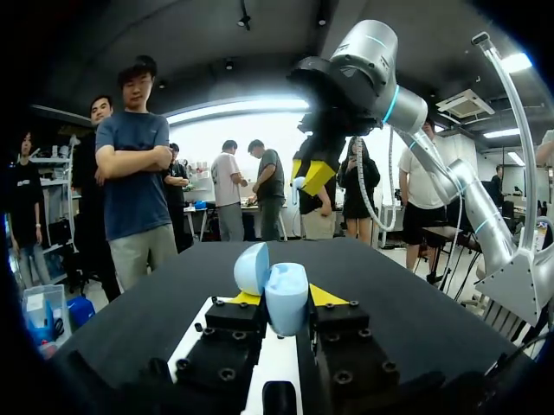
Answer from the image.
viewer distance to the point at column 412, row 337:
18 cm
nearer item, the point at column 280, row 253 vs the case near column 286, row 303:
the case near column 286, row 303
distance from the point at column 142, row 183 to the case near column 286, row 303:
84 cm
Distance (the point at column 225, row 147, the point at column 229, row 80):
164 cm
